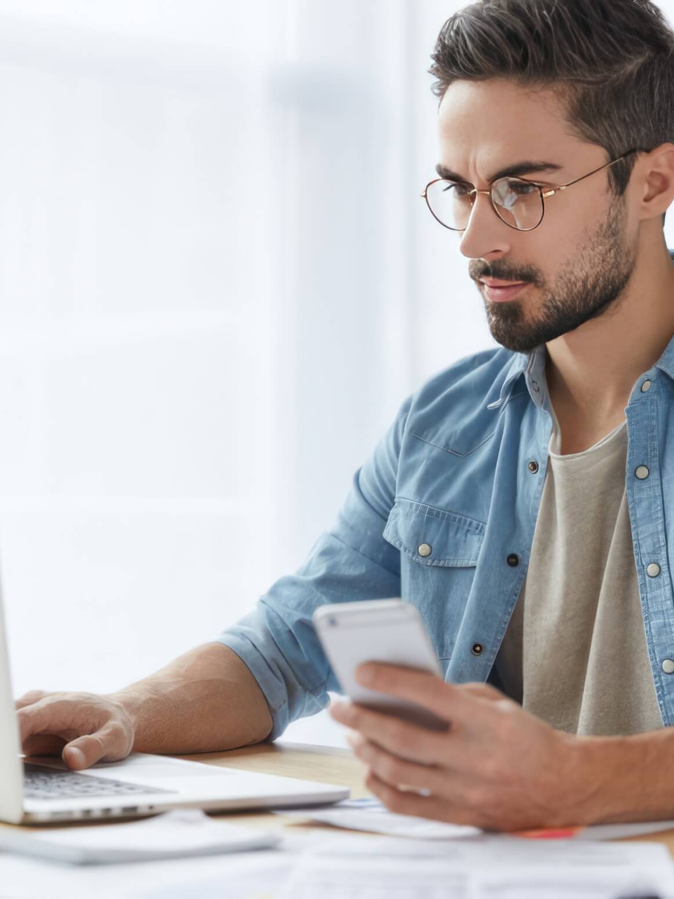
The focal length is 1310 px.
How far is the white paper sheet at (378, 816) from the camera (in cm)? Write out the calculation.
Opposite edges: (309, 809), (482, 835)
Actual size ≈ 12.9 cm
Size in the image = √((482 - 309)² + (835 - 809)²) = 175 px
Distance from the camera = focal length × actual size / size in the image = 1310 × 12.9 / 175 = 96.6 cm
